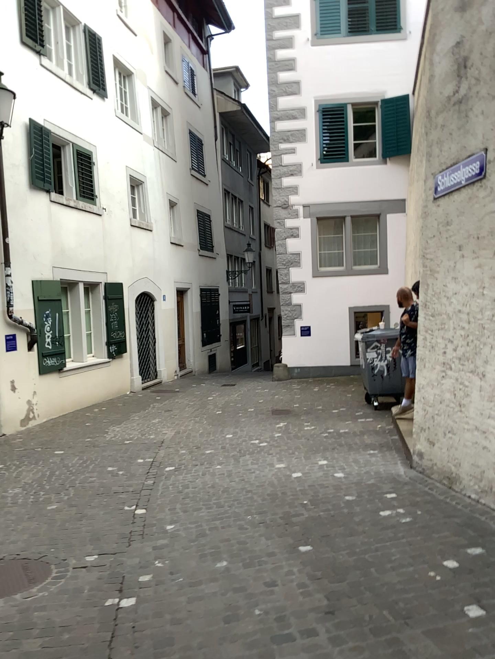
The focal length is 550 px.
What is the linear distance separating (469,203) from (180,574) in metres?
3.49

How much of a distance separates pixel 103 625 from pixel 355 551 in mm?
1631

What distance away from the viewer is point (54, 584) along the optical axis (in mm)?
3344

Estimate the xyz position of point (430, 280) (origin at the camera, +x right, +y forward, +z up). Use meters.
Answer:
(1.63, 4.85, 0.37)

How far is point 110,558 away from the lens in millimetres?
3752

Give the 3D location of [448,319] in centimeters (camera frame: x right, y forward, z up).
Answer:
(172, 466, 3)

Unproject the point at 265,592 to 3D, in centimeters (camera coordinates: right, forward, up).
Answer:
(11, 307, -152)

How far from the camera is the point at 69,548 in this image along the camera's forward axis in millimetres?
3959

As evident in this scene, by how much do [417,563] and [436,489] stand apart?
1.60m

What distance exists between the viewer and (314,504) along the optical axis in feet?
15.2

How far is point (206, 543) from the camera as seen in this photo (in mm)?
3928

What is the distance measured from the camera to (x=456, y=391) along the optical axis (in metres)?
4.52

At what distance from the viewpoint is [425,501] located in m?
4.48

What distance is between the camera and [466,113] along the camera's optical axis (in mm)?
4465

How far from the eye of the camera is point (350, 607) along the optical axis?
9.25ft
